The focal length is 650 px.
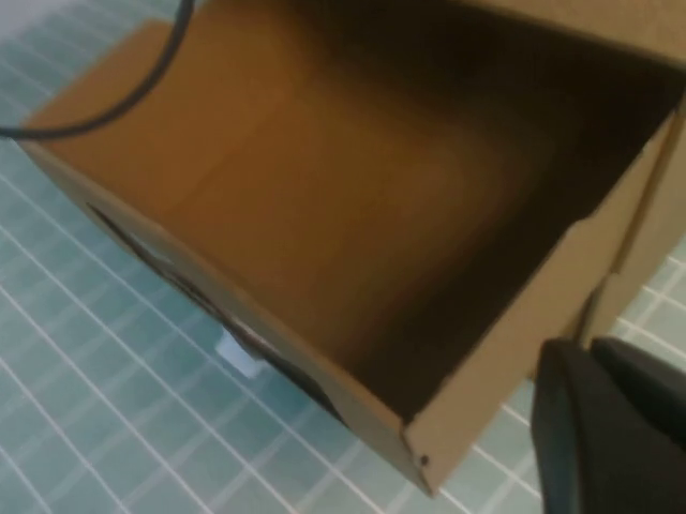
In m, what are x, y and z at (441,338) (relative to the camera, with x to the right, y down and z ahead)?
(0.067, 0.048, 0.412)

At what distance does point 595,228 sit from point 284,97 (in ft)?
1.041

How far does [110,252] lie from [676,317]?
1.612 feet

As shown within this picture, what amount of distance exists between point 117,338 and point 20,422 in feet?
0.313

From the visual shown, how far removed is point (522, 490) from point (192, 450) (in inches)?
9.31

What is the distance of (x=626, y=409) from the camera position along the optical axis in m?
0.076

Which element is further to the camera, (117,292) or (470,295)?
(117,292)

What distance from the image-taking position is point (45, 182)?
2.255 ft

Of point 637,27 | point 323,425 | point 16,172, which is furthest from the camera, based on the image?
point 16,172

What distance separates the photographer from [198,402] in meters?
0.507

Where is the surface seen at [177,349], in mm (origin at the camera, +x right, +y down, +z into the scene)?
(-131, 71, 539)

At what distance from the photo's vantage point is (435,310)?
1.383ft

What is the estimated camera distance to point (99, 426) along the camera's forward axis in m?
0.504

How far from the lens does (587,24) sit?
0.950 ft

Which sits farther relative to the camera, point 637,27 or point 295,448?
point 295,448

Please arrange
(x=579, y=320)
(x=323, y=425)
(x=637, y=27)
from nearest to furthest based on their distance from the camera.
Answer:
(x=637, y=27) → (x=579, y=320) → (x=323, y=425)

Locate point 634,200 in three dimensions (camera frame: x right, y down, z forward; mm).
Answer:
(144, -31, 315)

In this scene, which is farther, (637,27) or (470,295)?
(470,295)

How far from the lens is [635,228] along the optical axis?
339mm

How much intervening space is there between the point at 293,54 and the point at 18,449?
377 millimetres

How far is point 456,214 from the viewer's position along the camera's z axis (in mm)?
451

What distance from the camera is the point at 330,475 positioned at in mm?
460

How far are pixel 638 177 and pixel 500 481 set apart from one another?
9.50 inches
